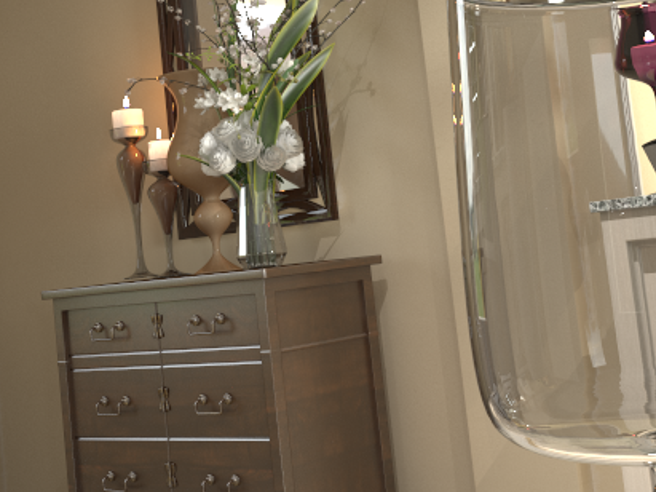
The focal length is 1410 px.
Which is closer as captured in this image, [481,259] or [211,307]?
[481,259]

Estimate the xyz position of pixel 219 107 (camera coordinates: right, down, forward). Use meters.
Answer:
(-0.28, -0.36, 3.68)

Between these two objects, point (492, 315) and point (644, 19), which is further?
point (492, 315)

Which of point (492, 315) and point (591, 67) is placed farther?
point (492, 315)

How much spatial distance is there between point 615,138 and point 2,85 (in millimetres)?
4117

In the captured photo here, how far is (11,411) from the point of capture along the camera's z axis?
15.4 feet

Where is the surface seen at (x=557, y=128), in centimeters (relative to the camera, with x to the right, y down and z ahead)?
(12, -6, 74)

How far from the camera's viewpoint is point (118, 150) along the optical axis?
14.0 feet

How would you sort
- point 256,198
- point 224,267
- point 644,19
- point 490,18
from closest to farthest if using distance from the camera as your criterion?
point 644,19 → point 490,18 → point 256,198 → point 224,267

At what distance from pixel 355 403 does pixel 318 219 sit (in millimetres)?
502

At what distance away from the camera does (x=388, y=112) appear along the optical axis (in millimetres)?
3569

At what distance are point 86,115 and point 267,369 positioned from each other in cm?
141

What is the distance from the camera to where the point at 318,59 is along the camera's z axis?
3.44 metres

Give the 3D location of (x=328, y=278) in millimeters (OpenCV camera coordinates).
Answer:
(0, 76, 3433)

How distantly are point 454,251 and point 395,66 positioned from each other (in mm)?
505

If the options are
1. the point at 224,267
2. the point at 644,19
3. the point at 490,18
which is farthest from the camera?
the point at 224,267

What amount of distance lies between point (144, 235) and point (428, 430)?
113cm

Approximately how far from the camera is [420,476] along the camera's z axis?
11.8 feet

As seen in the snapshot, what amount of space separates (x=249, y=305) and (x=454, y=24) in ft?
8.31

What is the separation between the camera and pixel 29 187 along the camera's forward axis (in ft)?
15.0

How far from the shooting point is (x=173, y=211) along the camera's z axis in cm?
383

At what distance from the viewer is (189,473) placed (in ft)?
11.5

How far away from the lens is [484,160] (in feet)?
2.57
